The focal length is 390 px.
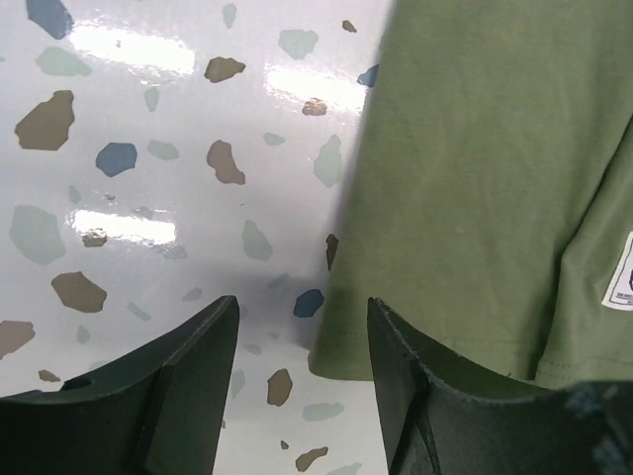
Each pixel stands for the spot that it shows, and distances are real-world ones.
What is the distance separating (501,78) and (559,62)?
2.9 centimetres

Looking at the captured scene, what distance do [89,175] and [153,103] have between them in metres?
0.04

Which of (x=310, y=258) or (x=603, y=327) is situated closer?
(x=310, y=258)

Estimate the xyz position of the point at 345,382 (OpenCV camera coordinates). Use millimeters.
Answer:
(11, 71, 193)

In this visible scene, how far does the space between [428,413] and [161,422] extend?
51 mm

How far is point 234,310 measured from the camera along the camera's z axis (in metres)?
0.14

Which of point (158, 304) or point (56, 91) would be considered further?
point (158, 304)

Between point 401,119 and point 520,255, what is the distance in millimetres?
93

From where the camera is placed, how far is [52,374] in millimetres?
163

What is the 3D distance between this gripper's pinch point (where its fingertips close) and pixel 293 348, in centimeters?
4.4

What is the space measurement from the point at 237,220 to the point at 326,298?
5.3 cm

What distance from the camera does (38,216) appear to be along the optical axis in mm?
147

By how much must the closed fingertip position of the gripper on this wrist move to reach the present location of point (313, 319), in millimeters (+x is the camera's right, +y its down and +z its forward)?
(4, 12, 33)

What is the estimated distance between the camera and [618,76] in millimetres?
180

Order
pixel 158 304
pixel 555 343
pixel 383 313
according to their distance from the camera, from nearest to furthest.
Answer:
pixel 383 313 → pixel 158 304 → pixel 555 343

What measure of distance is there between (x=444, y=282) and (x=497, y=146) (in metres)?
0.07

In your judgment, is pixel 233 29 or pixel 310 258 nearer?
pixel 233 29

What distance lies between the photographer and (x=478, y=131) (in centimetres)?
17.4

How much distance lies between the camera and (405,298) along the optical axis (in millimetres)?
186

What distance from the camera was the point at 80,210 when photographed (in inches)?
5.88

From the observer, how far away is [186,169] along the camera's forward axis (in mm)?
154

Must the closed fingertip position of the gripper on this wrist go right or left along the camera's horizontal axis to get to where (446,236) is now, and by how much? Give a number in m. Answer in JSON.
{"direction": "right", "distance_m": 0.067}

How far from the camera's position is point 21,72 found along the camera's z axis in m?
0.14

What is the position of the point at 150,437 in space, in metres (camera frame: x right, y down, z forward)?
(-0.032, 0.036, 0.070)

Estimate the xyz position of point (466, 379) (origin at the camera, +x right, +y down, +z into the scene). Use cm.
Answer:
(2.8, 2.7, 7.4)

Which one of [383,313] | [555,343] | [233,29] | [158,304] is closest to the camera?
[383,313]

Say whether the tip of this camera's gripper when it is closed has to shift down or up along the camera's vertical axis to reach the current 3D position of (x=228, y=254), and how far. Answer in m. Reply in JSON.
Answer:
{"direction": "up", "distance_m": 0.018}
